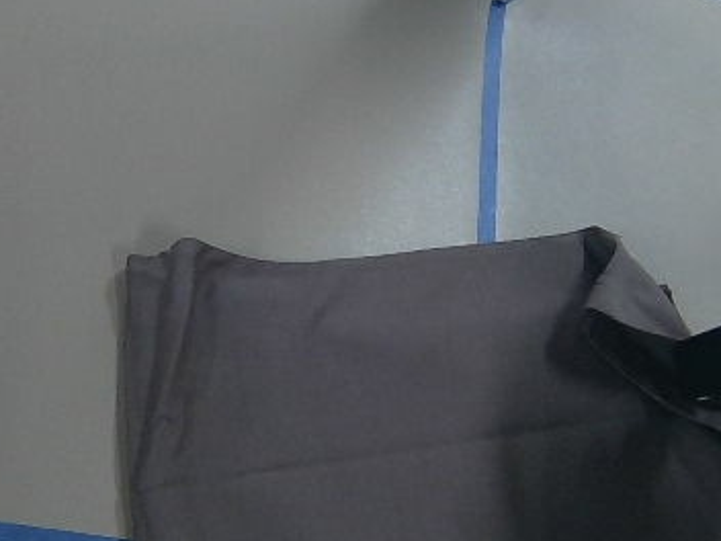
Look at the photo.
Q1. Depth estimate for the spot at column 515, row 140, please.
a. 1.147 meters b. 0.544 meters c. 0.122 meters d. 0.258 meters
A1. b

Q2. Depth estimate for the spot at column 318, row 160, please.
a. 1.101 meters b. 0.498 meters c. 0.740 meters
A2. b

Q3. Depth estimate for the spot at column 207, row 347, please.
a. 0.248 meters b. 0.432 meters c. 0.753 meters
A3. b

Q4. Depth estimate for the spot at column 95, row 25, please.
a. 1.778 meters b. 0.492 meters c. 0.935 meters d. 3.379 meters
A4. b

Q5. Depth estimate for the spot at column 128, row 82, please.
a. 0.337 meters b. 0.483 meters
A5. b

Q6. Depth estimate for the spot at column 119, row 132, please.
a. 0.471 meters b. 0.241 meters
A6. a

